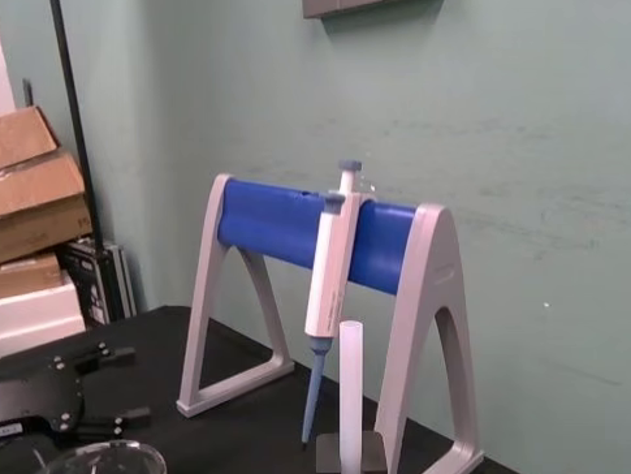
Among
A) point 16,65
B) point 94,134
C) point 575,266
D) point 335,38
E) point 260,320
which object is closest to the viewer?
point 575,266

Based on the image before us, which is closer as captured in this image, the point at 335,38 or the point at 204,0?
the point at 335,38

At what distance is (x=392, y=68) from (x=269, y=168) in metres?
0.370

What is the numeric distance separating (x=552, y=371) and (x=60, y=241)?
162.5cm

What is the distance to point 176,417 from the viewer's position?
59.3 centimetres

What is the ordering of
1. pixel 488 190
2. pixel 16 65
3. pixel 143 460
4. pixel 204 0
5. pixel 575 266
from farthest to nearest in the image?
pixel 16 65 > pixel 204 0 > pixel 488 190 > pixel 575 266 > pixel 143 460

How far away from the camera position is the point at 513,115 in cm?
69.3

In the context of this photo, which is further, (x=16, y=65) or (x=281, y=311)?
(x=16, y=65)

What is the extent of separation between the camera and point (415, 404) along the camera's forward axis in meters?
0.919

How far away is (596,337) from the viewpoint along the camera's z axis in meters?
0.670

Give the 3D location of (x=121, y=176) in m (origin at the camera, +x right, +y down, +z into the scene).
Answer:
(-0.618, -0.192, 1.646)

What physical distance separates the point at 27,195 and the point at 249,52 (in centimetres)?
101.8

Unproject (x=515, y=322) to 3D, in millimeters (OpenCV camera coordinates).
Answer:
(297, 127, 750)

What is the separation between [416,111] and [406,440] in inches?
19.41

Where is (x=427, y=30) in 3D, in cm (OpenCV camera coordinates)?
(16.3, -30.1, 76.1)

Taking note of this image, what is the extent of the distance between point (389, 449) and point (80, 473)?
228 mm

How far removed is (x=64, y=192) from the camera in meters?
1.712

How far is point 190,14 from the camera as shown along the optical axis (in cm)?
118.2

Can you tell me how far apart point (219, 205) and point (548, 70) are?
1.451ft

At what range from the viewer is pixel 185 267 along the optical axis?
146.7cm

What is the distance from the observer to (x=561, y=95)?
2.111ft

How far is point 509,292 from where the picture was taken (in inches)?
29.52

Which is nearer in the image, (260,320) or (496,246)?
(496,246)
